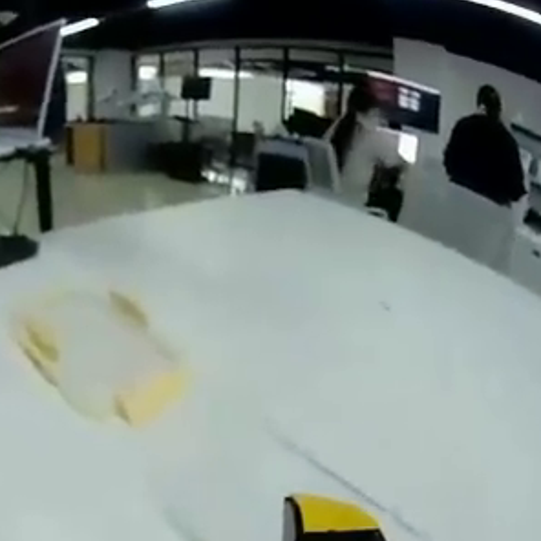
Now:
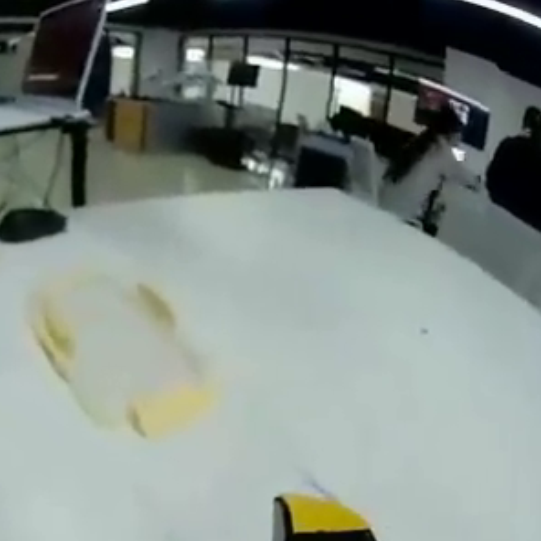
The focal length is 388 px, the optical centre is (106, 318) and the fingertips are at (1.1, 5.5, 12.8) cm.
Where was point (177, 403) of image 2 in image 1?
[158, 394]
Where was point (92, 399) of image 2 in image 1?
[79, 398]
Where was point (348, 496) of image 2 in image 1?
[333, 460]
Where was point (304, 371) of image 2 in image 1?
[275, 355]
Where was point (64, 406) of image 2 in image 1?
[52, 407]
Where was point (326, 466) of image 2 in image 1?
[305, 436]
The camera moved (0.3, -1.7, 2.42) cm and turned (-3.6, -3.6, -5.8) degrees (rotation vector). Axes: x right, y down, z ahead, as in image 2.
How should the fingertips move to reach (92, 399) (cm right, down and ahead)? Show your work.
Match in image 1: (79, 398)
Lens distortion: small
Corrected for the turn = (79, 398) rotated by (3.6, 3.6, 5.8) degrees = (97, 371)
Parallax in y = 371 − 399 = -28 px
Pixels from centre = 371 − 318 = 53 px
Depth = (focal length × move down − pixels from centre × move ahead) ÷ parallax = (388 × (-1.7) − 53 × 2.42) ÷ (-28) = (-659.6 − 128.26) ÷ (-28) = -787.86 ÷ (-28) = 28.1 cm
Right of the camera ≈ -1.1 cm
Down from the camera ≈ 6.0 cm
Offset = (right, down, depth) − fingertips = (-1.1, 6.0, 28.1) − (1.1, 5.5, 12.8) = (-2.2, 0.5, 15.3) cm
Between the fingers? no
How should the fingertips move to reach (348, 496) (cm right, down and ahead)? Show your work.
Match in image 1: (333, 460)
Lens distortion: too large to triangulate
Depth by eye ≈ 20.5 cm
Right of the camera ≈ 16.4 cm
Down from the camera ≈ 12.0 cm
Offset = (right, down, depth) − fingertips = (16.4, 12.0, 20.5) − (1.1, 5.5, 12.8) = (15.3, 6.5, 7.7) cm
Between the fingers? no
